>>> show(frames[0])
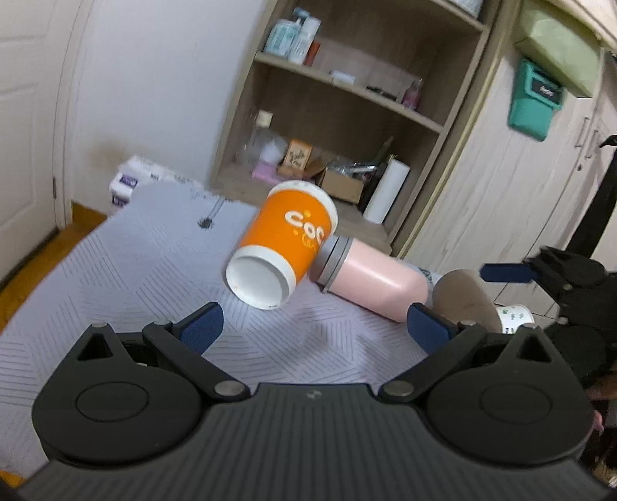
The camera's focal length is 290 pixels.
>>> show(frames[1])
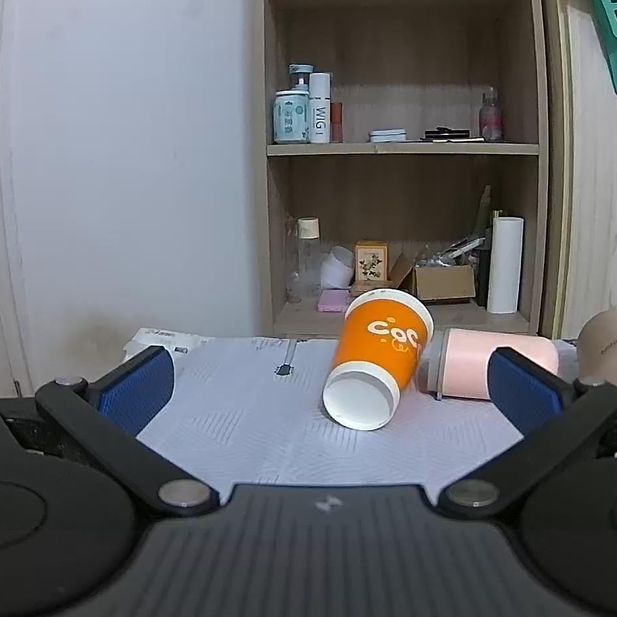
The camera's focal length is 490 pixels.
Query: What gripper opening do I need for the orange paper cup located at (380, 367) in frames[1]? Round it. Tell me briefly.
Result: Just about 7 cm.
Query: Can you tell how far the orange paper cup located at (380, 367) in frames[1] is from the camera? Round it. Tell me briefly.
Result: The depth is 38 cm.
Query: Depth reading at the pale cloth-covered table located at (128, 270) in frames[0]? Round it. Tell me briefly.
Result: It's about 22 cm away.
